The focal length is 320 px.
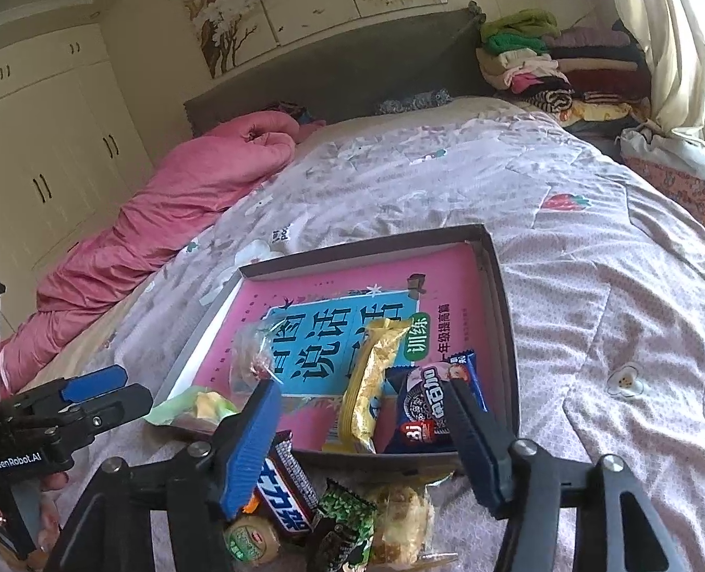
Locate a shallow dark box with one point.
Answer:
(503, 302)

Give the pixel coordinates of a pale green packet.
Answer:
(195, 406)

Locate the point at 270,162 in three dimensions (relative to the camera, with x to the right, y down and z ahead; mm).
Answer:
(-257, -389, 929)

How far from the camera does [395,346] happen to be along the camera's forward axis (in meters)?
0.225

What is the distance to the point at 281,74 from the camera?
1.791 meters

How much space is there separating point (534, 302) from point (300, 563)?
266 mm

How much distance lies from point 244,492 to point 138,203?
2.745 ft

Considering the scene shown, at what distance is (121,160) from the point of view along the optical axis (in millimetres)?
2095

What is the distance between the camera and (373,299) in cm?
30.7

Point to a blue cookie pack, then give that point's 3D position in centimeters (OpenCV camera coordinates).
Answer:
(428, 406), at (4.4, 7.0, 17.4)

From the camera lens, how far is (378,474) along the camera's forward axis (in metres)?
0.171

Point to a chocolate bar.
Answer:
(284,489)

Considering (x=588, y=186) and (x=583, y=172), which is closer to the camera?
(x=588, y=186)

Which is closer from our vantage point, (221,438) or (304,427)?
(221,438)

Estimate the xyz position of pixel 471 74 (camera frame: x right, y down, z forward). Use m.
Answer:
(0.694, -1.289, 1.521)

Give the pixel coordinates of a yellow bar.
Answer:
[368,390]

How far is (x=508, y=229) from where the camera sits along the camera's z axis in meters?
0.335

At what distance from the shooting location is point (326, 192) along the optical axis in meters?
0.616

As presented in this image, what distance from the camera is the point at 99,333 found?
1.742 feet

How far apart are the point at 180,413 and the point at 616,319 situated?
1.213ft

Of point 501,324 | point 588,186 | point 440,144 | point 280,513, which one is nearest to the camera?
point 280,513

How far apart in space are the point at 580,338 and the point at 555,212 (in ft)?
0.670

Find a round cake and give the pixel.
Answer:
(251, 542)
